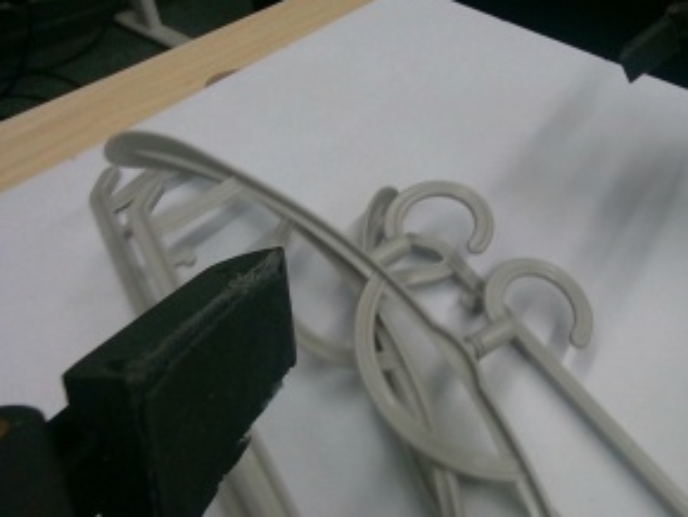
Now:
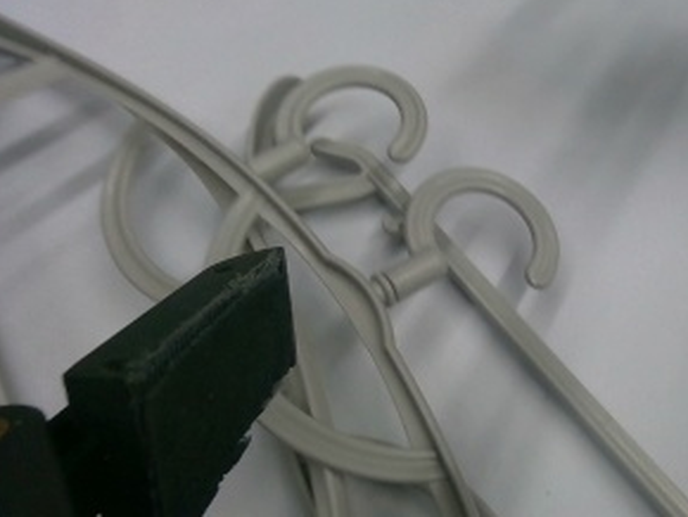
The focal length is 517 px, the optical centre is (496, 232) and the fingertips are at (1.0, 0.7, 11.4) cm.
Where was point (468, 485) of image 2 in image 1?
[542, 485]
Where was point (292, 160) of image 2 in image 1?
[399, 251]
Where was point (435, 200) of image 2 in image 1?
[504, 282]
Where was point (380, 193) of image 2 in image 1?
[457, 275]
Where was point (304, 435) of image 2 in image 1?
[429, 445]
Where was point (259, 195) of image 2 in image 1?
[382, 278]
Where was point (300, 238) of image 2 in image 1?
[413, 308]
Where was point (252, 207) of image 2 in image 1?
[379, 287]
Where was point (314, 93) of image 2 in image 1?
[410, 202]
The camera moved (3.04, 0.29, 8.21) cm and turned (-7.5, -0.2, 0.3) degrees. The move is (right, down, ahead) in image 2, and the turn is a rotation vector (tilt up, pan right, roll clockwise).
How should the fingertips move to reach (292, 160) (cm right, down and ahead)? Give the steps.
Same point in image 1: (399, 251)
Lens distortion: small
Without the rotation = (399, 251) rotated by (7.5, 0.2, -0.3) degrees = (400, 184)
Shift in x = 400 - 292 = 108 px
Pixels from centre = 400 - 496 = -96 px
Depth = (focal length * move right - pixels from centre * move ahead) / shift = (517 * 3.04 - (-96) * 8.21) / 108 = (1571.68 - (-788.16)) / 108 = 2359.84 / 108 = 21.9 cm
Right of the camera = (x - centre x) * depth / focal length = (292 - 496) * 21.9 / 517 = -8.6 cm
Down from the camera = (y - centre y) * depth / focal length = (160 - 232) * 21.9 / 517 = -3.0 cm
Offset = (right, down, depth) - fingertips = (-8.6, -3.0, 21.9) - (1.0, 0.7, 11.4) = (-9.6, -3.7, 10.5) cm
Between the fingers? no
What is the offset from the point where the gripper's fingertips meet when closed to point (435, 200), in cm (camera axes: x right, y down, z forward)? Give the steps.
Same point in image 1: (504, 282)
Lens distortion: small
Without the rotation = (504, 282) rotated by (7.5, 0.2, -0.3) degrees = (506, 214)
Shift in x = 506 - 435 = 71 px
Pixels from centre = 506 - 496 = 10 px
Depth = (focal length * move right - pixels from centre * move ahead) / shift = (517 * 3.04 - 10 * 8.21) / 71 = (1571.68 - 82.1) / 71 = 1489.58 / 71 = 21.0 cm
Right of the camera = (x - centre x) * depth / focal length = (435 - 496) * 21.0 / 517 = -2.5 cm
Down from the camera = (y - centre y) * depth / focal length = (200 - 232) * 21.0 / 517 = -1.3 cm
Offset = (right, down, depth) - fingertips = (-2.5, -1.3, 21.0) - (1.0, 0.7, 11.4) = (-3.5, -2.0, 9.6) cm
Between the fingers? no
